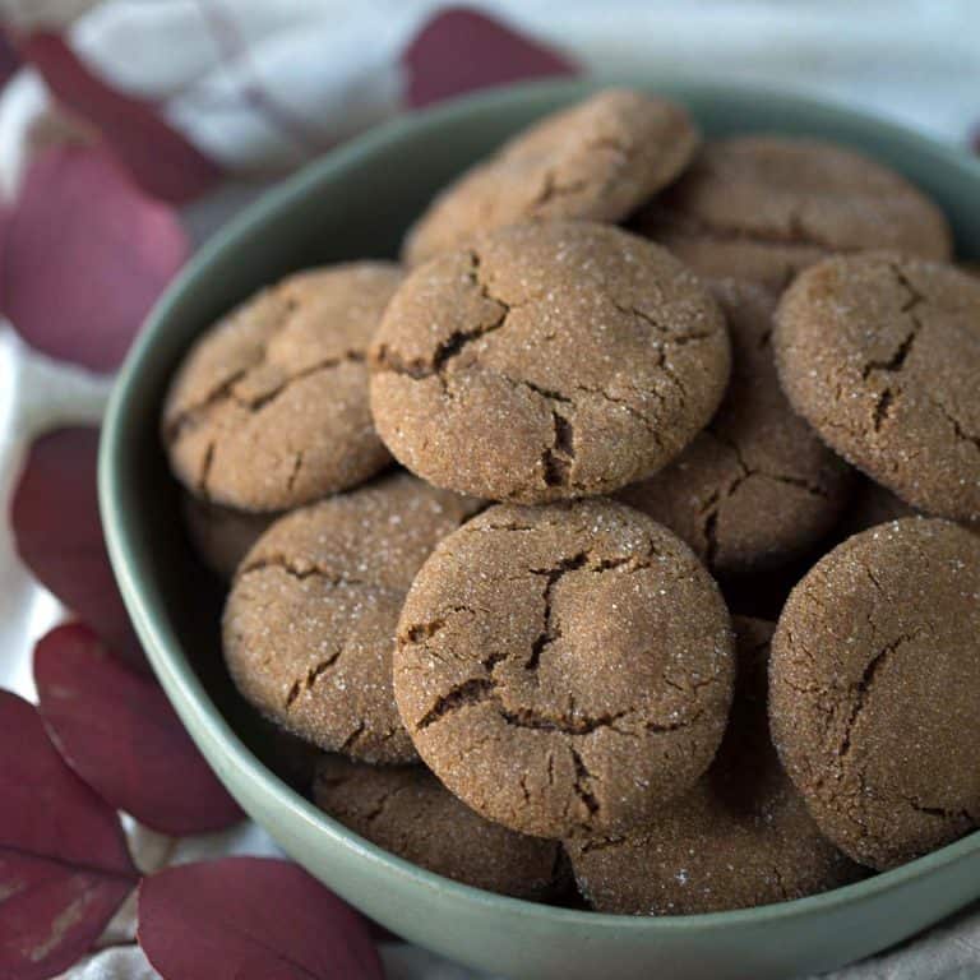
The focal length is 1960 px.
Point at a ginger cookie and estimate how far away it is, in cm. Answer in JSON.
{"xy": [548, 363], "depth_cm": 34.6}
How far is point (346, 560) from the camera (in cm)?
35.9
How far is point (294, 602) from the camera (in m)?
0.356
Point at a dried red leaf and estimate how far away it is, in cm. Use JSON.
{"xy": [69, 534], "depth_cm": 41.1}
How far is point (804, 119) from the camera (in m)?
0.440
